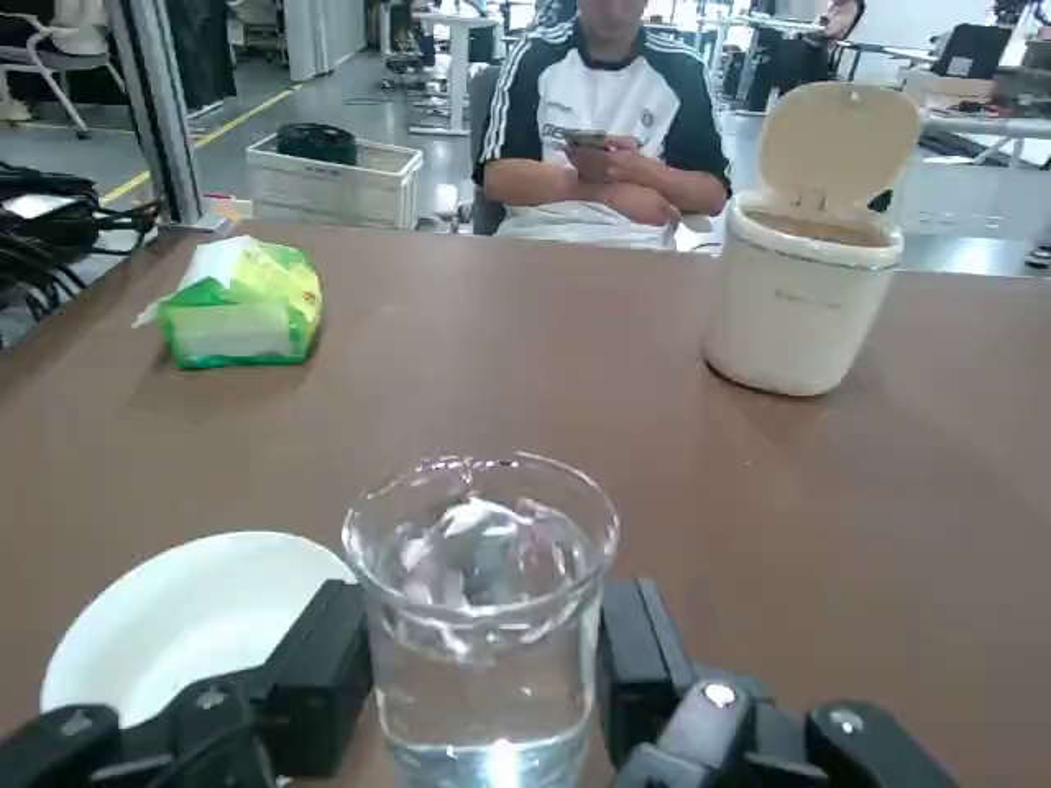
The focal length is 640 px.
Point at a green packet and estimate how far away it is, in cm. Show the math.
Position in the image: (247, 299)
Endpoints: (154, 306), (321, 297)
Size in the image = sqrt((321 - 154)**2 + (306 - 297)**2) = 167 px
Physical size ~ 12.8 cm
Distance from the camera = focal length * physical size / size in the image = 640 * 12.8 / 167 = 49.1 cm
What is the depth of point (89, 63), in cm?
369.4
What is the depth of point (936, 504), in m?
0.433
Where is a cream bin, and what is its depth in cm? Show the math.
Position in the image: (808, 261)
Endpoints: (785, 392), (842, 84)
Size in the image = sqrt((842 - 785)**2 + (392 - 84)**2) = 313 px
Physical size ~ 23.4 cm
Distance from the camera = focal length * physical size / size in the image = 640 * 23.4 / 313 = 47.8 cm
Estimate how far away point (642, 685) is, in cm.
11.2
